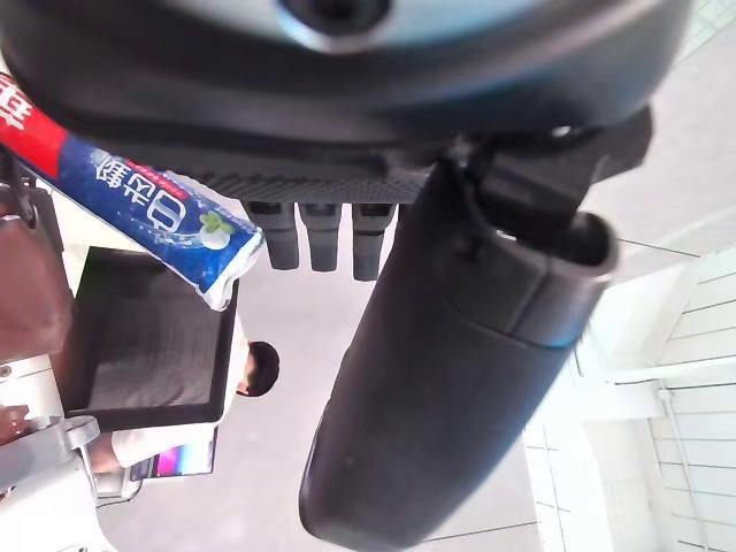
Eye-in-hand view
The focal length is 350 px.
Operator: From the camera, how far is the spot at (455,449)?
Robot: around 7.5 centimetres
Operator: Please tell me the depth of the spot at (148,297) as seen from the camera.
Robot: around 88.6 centimetres
Operator: closer to camera: the spot at (458,115) or the spot at (9,378)?
Robot: the spot at (458,115)
Operator: What is the true 3D distance from the spot at (430,376) to the spot at (455,449)?
Robot: around 2.0 centimetres
Operator: Of the spot at (253,212) and the spot at (178,166), which lies nearer to the camera?
Robot: the spot at (178,166)
Operator: How long would a straight line from the spot at (148,297) to the spot at (253,212) be?
Robot: around 93.6 centimetres
Operator: So how far is the spot at (178,166) from the spot at (9,378)?
Robot: around 31.5 centimetres
